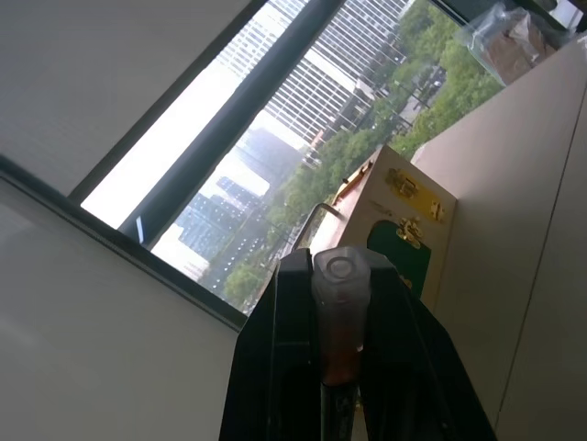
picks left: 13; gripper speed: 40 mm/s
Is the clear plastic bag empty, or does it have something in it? it has something in it
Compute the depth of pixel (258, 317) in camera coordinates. approximately 7.0 cm
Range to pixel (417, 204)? approximately 43.6 cm
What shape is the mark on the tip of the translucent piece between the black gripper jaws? a circle
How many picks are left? 13 picks
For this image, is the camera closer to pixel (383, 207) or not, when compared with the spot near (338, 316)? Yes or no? no
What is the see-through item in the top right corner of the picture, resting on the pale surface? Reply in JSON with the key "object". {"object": "clear plastic bag"}
